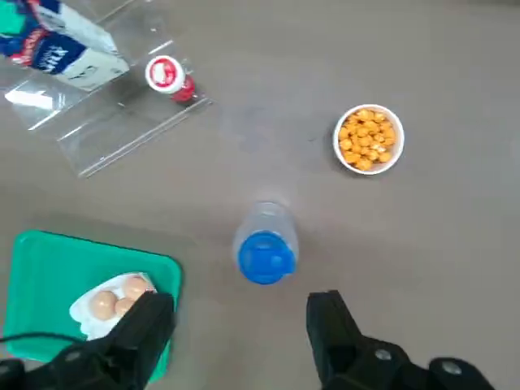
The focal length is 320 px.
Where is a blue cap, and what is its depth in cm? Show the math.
Location: (266, 259)
Edge pixels: (251, 235), (278, 281)
Size in the image = √((278 - 251)² + (281 - 235)²) = 53 px
Physical size ≈ 6.3 cm
Distance from the camera = focal length · physical size / size in the image = 320 · 6.3 / 53 = 38.0 cm
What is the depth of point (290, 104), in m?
0.589
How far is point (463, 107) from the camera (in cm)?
57.9
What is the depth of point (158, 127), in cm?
60.2
